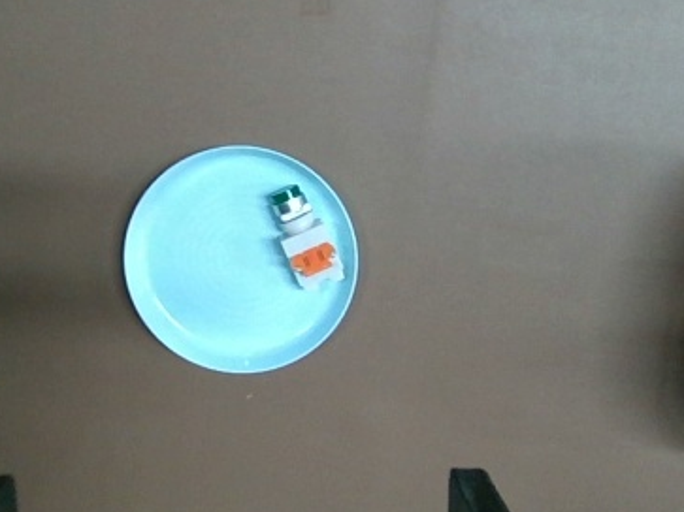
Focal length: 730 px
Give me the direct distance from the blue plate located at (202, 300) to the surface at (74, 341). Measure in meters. around 0.114 meters
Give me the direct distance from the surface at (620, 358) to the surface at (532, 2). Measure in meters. around 0.299 meters
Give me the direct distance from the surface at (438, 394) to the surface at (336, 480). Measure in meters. around 0.115 meters
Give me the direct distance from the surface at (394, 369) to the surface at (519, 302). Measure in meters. around 0.116 meters
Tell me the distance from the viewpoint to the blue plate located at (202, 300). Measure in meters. around 0.588 meters
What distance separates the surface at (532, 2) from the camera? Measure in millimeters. around 557 millimeters
